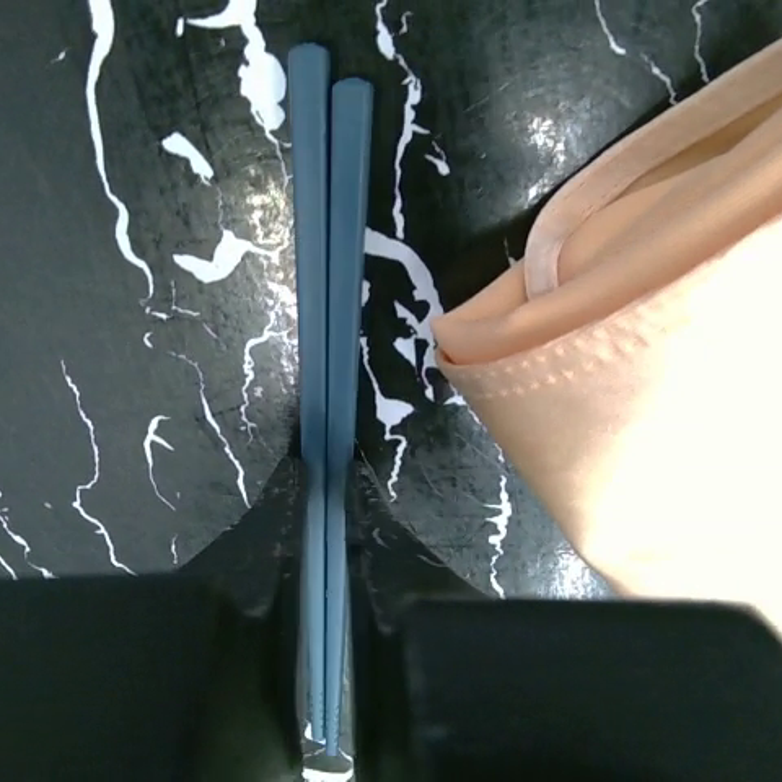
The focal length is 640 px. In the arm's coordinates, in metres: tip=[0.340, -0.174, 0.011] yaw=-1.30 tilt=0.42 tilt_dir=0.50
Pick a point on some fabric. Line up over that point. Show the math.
Fabric: pixel (658, 365)
Going straight down, the gripper lands at: (333, 475)
Offset right in the image ~ 0.052 m
Offset up in the image ~ 0.047 m
Image right, in the arm's axes = (cos(yaw), sin(yaw)) = (cos(-1.30), sin(-1.30)) = (0.267, -0.964)
Image up, in the arm's axes = (-sin(yaw), cos(yaw)) = (0.964, 0.267)
Move = offset right * image right + offset up * image up = 0.052 * (0.267, -0.964) + 0.047 * (0.964, 0.267) = (0.059, -0.038) m
New position = tip + move = (0.340, -0.174) + (0.059, -0.038) = (0.399, -0.212) m
Distance to move = sqrt(0.059**2 + (-0.038)**2) = 0.070 m
Lined up already (within 0.02 m)? 0.070 >= 0.02, so no
